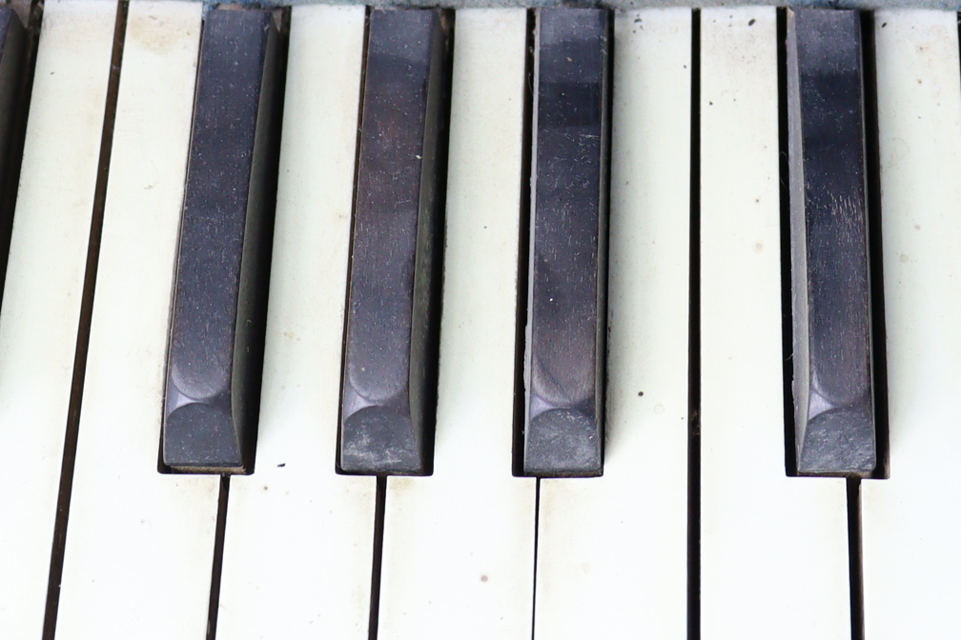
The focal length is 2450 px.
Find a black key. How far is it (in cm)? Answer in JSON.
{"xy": [563, 246], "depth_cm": 39.5}
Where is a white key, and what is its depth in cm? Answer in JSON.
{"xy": [299, 484], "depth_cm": 38.7}
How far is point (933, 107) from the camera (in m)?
0.415
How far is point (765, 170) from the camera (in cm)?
40.9
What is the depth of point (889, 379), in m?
0.394
